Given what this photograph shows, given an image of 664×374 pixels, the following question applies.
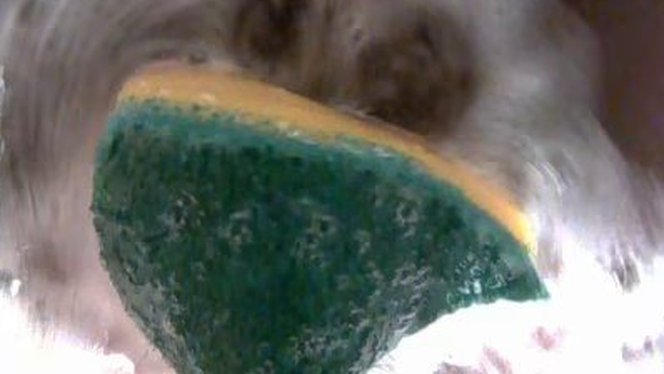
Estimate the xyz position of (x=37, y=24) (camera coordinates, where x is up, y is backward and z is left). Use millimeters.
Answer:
(20, -65, 37)

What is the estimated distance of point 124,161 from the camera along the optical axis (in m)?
0.065

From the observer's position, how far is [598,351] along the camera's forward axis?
9.7cm

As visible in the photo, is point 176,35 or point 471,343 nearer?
point 176,35

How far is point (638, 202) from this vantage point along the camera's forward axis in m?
0.088

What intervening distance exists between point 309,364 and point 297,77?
3.6cm

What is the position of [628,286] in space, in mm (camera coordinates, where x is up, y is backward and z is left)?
(-17, -94, -48)

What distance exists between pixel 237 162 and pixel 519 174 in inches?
1.66

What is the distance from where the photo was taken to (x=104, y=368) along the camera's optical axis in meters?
0.082

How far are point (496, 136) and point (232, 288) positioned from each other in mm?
42

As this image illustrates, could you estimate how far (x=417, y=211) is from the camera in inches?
2.68

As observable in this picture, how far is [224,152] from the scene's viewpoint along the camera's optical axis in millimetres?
62

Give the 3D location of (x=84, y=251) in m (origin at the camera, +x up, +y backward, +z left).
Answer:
(-0.009, -0.076, 0.036)

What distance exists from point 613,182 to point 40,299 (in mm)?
88

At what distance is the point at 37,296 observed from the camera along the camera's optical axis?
76 millimetres

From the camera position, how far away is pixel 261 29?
69 mm

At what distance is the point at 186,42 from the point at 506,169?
0.156ft

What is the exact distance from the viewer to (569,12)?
76 mm

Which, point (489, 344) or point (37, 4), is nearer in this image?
point (37, 4)
